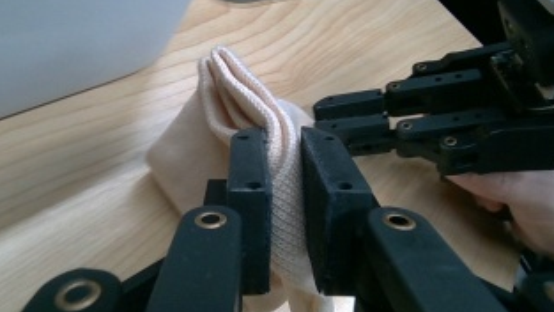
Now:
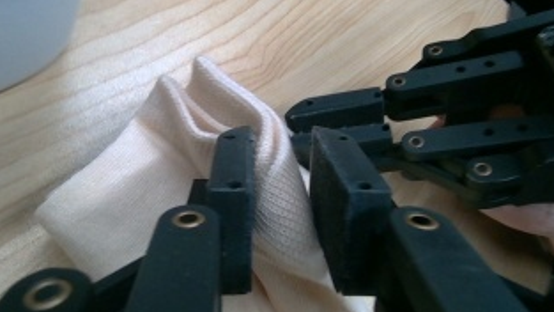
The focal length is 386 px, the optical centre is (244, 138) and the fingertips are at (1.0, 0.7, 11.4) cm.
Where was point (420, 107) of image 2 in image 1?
[410, 106]
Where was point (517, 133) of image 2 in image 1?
[475, 119]
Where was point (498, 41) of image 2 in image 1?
[465, 61]
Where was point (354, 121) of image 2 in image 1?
[363, 112]
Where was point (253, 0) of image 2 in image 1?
[284, 33]
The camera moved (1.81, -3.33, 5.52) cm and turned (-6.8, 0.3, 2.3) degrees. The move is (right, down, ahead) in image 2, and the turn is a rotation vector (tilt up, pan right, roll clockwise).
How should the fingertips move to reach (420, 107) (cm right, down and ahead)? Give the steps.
Match in image 1: (410, 106)
Lens distortion: small
With the camera's turn undone = (410, 106) rotated by (6.8, -0.3, -2.3) degrees = (408, 53)
Parallax in y = 53 - 107 = -54 px
Pixels from centre = 53 - 138 = -85 px
Depth = (focal length * move down - pixels from centre * move ahead) / parallax = (386 * (-3.33) - (-85) * 5.52) / (-54) = (-1285.38 - (-469.2)) / (-54) = -816.18 / (-54) = 15.1 cm
Right of the camera = (x - centre x) * depth / focal length = (420 - 244) * 15.1 / 386 = 6.9 cm
Down from the camera = (y - centre y) * depth / focal length = (107 - 138) * 15.1 / 386 = -1.2 cm
From the fingertips = (right, down, depth) - fingertips = (6.9, -1.2, 15.1) - (1.0, 0.7, 11.4) = (5.9, -1.9, 3.7) cm
Between the fingers? no
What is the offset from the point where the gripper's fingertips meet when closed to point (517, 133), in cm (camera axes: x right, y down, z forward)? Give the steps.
Match in image 1: (475, 119)
Lens distortion: small
With the camera's turn undone = (475, 119) rotated by (6.8, -0.3, -2.3) degrees = (474, 63)
Parallax in y = 63 - 133 = -70 px
Pixels from centre = 63 - 138 = -75 px
Depth = (focal length * move down - pixels from centre * move ahead) / parallax = (386 * (-3.33) - (-75) * 5.52) / (-70) = (-1285.38 - (-414)) / (-70) = -871.38 / (-70) = 12.4 cm
Right of the camera ~ 8.9 cm
Down from the camera ~ -0.2 cm
From the fingertips = (right, down, depth) - fingertips = (8.9, -0.2, 12.4) - (1.0, 0.7, 11.4) = (7.9, -0.9, 1.0) cm
Between the fingers? no
